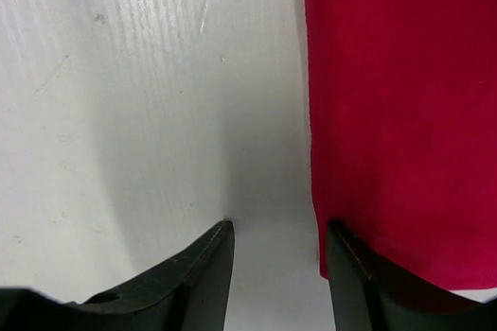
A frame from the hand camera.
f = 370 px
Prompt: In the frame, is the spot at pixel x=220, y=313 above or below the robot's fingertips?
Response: Below

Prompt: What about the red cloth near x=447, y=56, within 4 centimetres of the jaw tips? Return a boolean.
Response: False

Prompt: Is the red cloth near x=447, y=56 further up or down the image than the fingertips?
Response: Up

